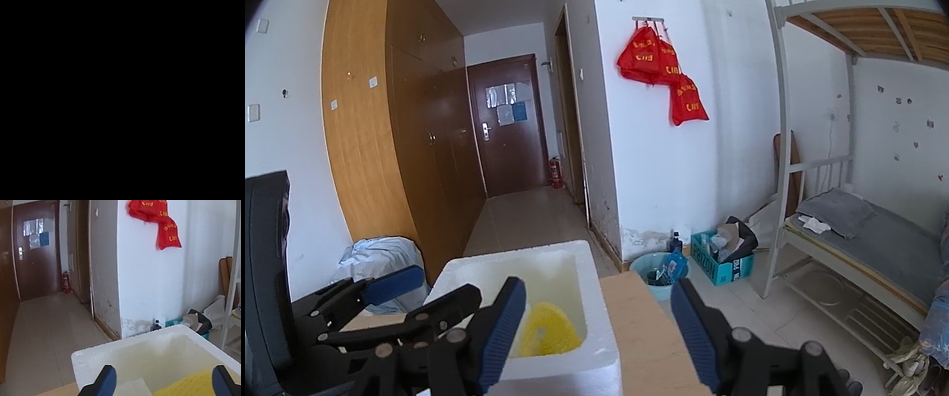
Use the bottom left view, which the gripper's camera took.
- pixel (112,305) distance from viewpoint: 5.6 feet
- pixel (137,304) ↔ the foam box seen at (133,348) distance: 4.6 feet
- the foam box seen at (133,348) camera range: 0.7 feet
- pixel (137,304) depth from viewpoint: 5.3 feet
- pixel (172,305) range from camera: 5.9 feet
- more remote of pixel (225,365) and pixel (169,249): Pixel (169,249)
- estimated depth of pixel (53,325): 7.7 feet
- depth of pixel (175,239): 4.8 feet
